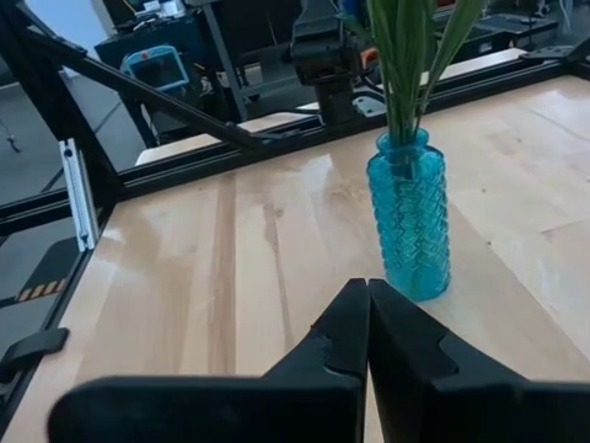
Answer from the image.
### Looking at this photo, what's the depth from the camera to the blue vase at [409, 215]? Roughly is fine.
25 cm

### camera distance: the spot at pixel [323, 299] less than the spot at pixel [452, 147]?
yes

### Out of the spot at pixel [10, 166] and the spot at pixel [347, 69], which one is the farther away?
the spot at pixel [10, 166]

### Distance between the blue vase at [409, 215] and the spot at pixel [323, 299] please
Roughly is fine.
12 cm

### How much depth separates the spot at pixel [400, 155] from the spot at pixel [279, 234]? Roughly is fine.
20 cm

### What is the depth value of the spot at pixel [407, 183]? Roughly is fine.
24 cm

